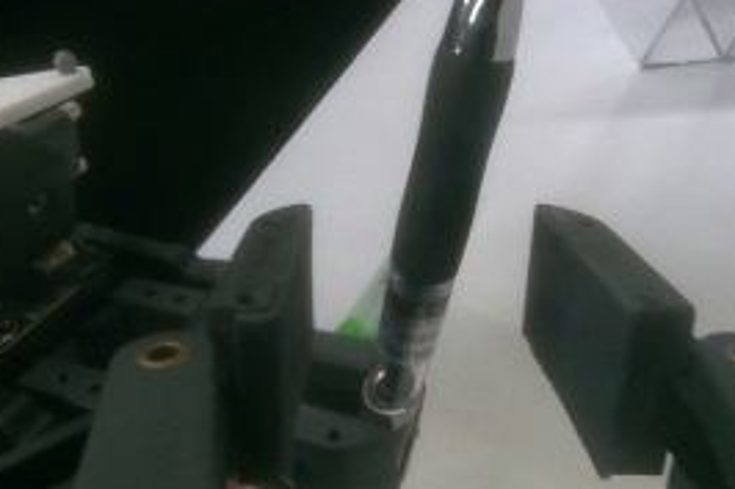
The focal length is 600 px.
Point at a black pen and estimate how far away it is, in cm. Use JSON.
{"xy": [471, 75], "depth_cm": 8.4}
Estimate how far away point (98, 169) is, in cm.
116.1
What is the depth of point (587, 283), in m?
0.081
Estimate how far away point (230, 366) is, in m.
0.068
